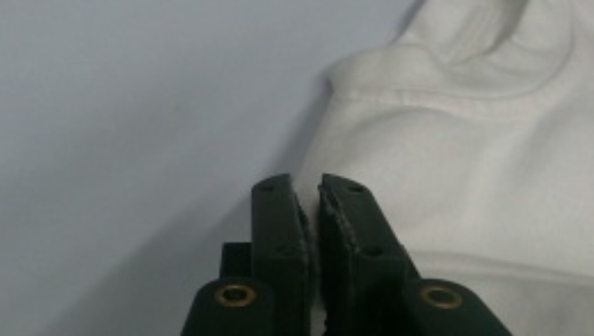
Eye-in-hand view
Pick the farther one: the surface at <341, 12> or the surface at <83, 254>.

the surface at <341, 12>

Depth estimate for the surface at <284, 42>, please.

17.1 cm

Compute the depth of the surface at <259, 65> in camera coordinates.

16.5 cm

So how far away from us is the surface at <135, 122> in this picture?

14.7 cm

